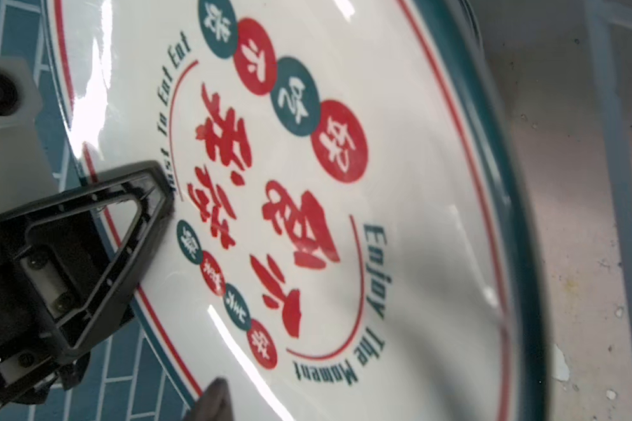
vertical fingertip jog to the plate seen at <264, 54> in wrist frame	Up 61 millimeters.
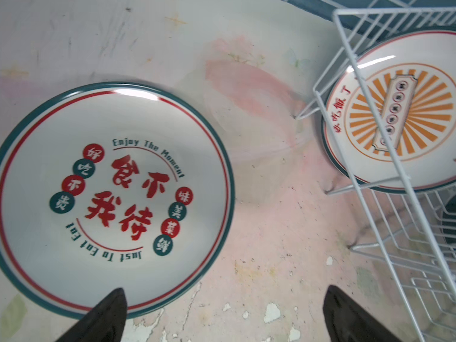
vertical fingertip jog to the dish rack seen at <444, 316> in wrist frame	Down 217 millimeters.
